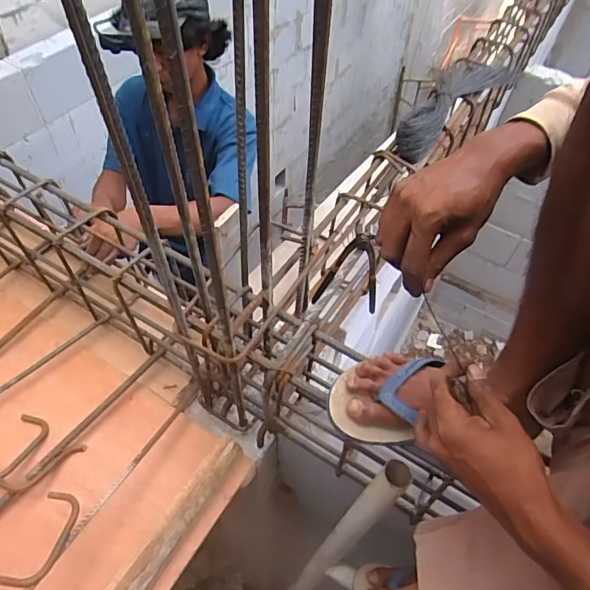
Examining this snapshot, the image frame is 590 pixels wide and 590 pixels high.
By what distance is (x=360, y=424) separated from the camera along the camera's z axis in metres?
0.553

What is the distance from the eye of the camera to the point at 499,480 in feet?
1.186

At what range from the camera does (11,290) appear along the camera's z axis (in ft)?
3.052

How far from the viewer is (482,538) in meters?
0.473

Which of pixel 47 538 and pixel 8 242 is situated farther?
pixel 8 242

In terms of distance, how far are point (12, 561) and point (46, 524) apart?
0.190ft

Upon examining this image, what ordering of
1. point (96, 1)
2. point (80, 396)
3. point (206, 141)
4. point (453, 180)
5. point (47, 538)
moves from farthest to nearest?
1. point (96, 1)
2. point (206, 141)
3. point (80, 396)
4. point (47, 538)
5. point (453, 180)

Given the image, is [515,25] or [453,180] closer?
[453,180]

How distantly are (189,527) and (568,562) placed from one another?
0.526m

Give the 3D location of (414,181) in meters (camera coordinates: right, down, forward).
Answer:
(0.107, -0.102, 0.411)

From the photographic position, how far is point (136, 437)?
0.789 meters

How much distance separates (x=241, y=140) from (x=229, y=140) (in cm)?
53.9

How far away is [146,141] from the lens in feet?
3.764

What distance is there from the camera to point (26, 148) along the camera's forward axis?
1.576 metres

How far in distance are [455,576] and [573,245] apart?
327mm

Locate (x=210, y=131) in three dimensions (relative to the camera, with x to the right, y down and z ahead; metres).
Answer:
(-0.200, -0.387, 1.085)

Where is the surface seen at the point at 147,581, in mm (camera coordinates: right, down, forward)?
(-203, 394, 631)

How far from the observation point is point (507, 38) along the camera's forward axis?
138.6 centimetres

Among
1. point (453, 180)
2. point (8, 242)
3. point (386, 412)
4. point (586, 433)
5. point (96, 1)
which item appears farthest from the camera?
point (96, 1)

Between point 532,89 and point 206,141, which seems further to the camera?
point 532,89

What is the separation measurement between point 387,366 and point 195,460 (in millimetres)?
400

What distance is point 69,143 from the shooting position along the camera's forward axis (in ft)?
5.595

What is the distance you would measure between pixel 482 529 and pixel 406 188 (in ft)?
1.193
